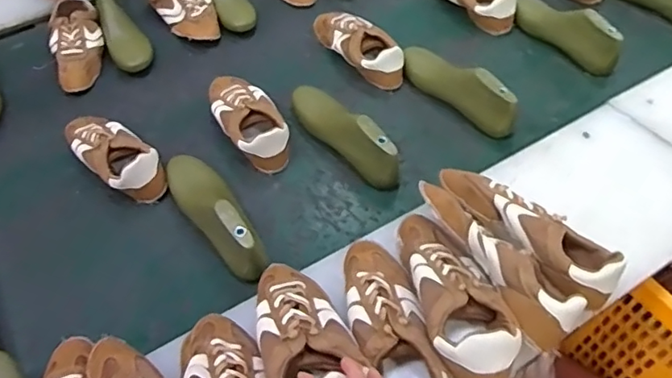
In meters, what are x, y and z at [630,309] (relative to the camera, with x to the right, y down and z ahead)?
(0.465, 0.190, 0.939)

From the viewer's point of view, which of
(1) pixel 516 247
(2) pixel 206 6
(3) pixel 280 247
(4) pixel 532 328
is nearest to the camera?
(4) pixel 532 328

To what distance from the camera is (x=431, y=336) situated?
634 mm

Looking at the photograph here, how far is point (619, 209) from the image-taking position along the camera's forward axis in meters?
0.855

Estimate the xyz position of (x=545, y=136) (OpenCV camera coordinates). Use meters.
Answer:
(0.348, -0.090, 0.955)

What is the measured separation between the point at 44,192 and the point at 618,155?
93.4cm

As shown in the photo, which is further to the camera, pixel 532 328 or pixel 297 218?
pixel 297 218

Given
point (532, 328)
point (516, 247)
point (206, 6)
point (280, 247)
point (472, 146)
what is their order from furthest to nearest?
point (206, 6) > point (472, 146) > point (280, 247) > point (516, 247) > point (532, 328)

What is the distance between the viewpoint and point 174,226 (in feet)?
2.816

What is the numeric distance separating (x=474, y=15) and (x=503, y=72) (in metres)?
0.150

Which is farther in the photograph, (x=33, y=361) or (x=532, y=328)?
(x=33, y=361)

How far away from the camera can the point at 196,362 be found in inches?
22.89

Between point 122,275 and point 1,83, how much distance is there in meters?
0.486

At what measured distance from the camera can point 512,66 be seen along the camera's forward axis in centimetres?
109.9

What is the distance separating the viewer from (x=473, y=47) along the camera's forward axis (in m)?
1.137

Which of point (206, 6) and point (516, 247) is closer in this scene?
point (516, 247)

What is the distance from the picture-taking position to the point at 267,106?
919 mm

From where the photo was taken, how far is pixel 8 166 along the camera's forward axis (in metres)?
0.885

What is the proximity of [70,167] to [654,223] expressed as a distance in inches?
35.66

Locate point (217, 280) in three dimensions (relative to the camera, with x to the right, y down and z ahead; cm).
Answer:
(-17.4, 13.2, 77.9)

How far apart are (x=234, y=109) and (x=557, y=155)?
1.730 ft

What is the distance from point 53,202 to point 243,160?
32.3 cm

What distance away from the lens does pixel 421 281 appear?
0.674 metres
